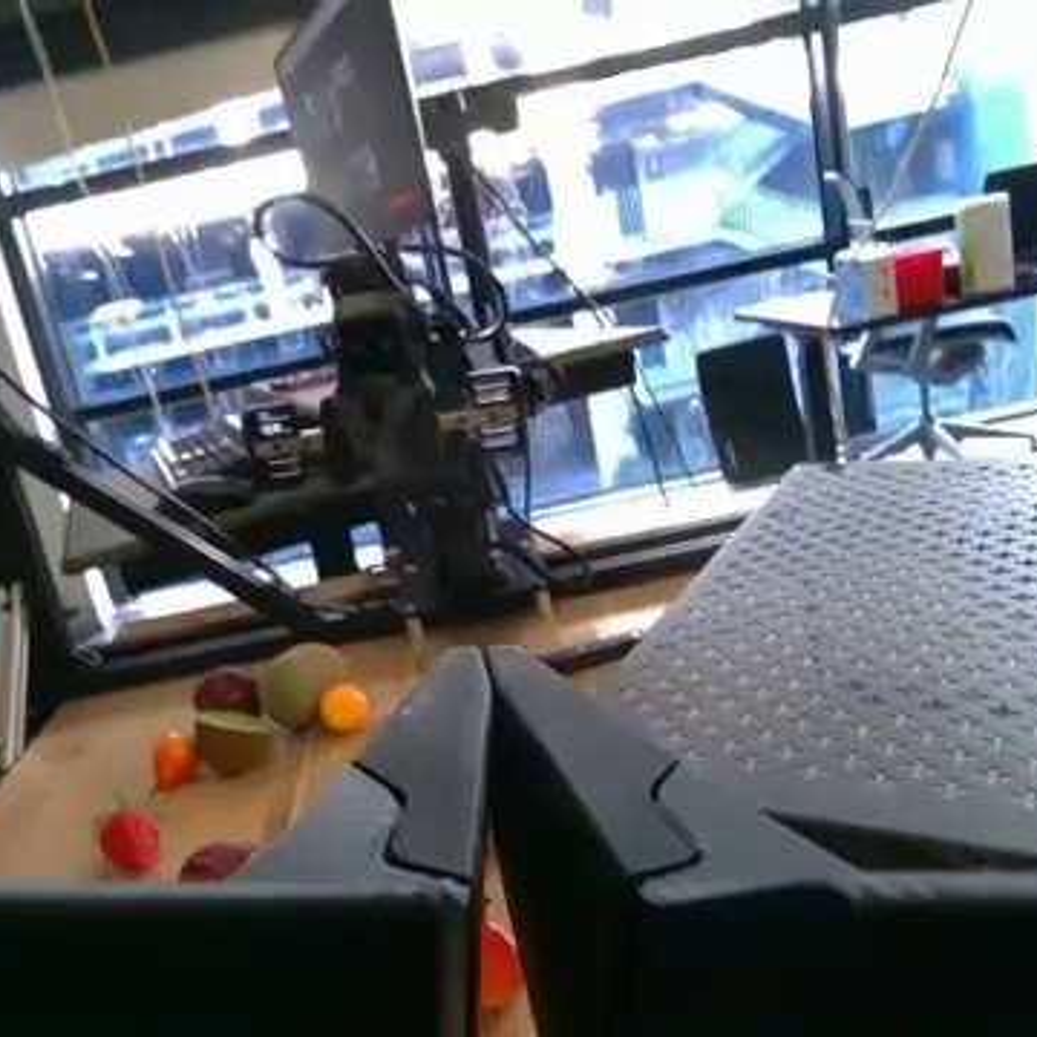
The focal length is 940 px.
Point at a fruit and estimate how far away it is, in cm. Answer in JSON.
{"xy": [231, 733], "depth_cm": 58.8}
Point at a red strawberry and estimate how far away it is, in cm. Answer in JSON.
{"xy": [131, 833], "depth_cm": 51.3}
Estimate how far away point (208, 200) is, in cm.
365.0
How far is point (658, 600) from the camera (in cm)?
72.2
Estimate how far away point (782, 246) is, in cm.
362.6
